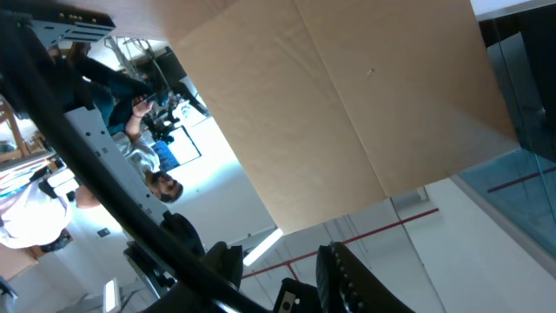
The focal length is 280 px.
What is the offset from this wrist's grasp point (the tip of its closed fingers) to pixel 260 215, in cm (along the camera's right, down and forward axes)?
(-26.0, 71.7, 357.3)

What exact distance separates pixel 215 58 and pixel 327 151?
468mm

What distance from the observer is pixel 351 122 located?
2.875ft

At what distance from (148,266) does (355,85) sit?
704 mm

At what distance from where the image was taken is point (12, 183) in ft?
5.39

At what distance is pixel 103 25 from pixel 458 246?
271.6 centimetres

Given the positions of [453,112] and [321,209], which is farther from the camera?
[321,209]

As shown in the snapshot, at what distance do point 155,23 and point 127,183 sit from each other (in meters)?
0.47

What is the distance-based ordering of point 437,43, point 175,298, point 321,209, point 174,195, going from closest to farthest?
point 175,298 → point 437,43 → point 321,209 → point 174,195

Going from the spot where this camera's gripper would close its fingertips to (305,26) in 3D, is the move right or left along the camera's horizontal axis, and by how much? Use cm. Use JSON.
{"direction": "right", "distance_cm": 7.3}

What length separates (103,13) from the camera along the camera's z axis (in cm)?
51.9

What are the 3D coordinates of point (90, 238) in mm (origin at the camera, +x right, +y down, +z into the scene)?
(-2638, 1132, 3889)

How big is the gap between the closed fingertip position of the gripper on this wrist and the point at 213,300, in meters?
0.03

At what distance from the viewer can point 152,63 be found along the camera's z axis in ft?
9.26

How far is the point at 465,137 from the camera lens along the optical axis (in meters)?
0.83

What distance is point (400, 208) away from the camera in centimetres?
308.7

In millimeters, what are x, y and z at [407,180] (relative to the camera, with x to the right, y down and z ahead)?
(411, 74, 906)

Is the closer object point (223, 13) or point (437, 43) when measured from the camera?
point (437, 43)

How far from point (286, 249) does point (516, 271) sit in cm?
224.0

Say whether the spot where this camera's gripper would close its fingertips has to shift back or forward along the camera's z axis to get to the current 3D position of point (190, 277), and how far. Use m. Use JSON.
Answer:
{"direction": "back", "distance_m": 0.028}

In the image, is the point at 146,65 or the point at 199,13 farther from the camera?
the point at 146,65

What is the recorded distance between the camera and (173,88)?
2921 mm

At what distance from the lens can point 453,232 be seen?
2355mm

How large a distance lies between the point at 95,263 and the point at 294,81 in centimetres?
447.5

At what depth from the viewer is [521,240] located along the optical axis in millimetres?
1510

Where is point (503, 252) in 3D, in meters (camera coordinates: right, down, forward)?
(1.336, 0.570, 1.670)

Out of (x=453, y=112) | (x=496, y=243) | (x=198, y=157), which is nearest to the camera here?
(x=453, y=112)
